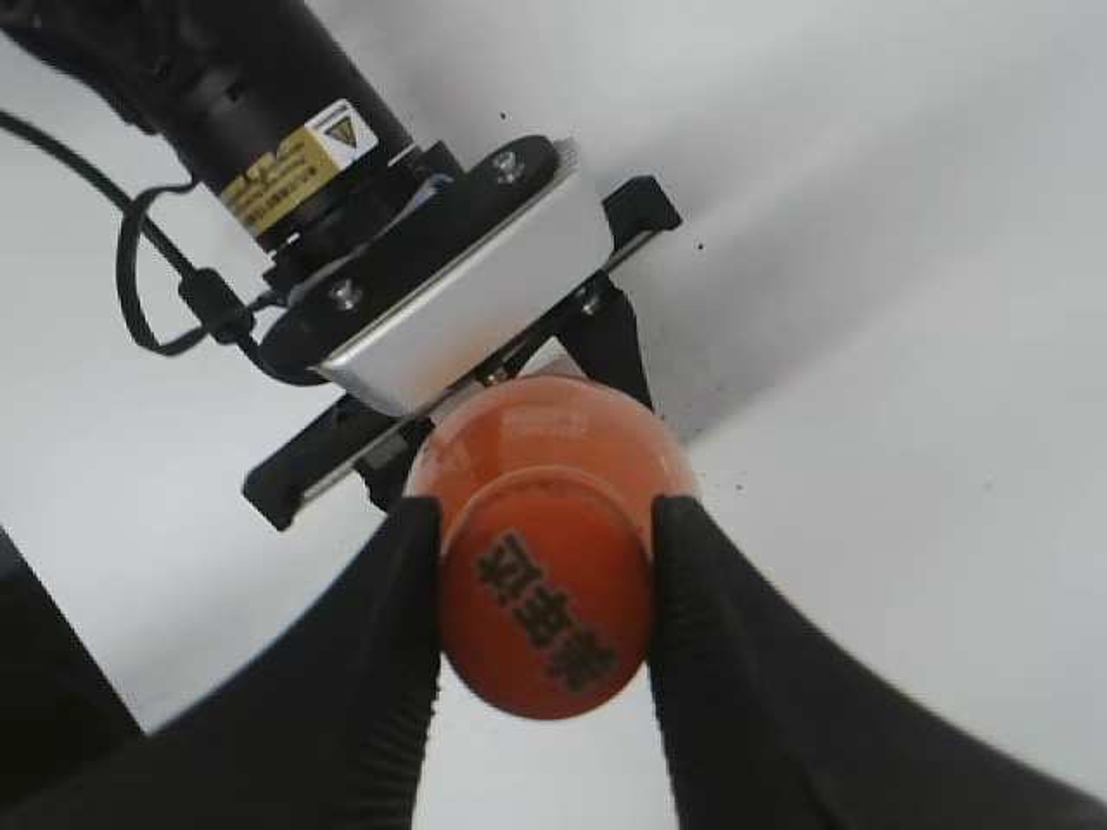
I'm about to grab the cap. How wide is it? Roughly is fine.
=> 26 mm
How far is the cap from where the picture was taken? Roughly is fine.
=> 104 mm
